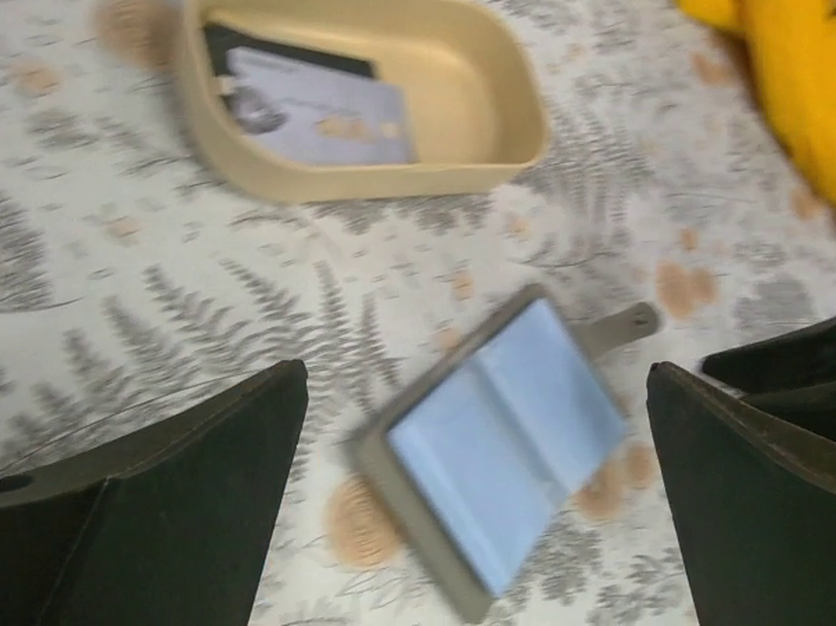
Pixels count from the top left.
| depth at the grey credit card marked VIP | 27.6 cm. |
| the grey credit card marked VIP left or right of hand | Left. |
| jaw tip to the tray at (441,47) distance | 26.8 cm. |
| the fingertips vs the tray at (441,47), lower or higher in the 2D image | Lower. |
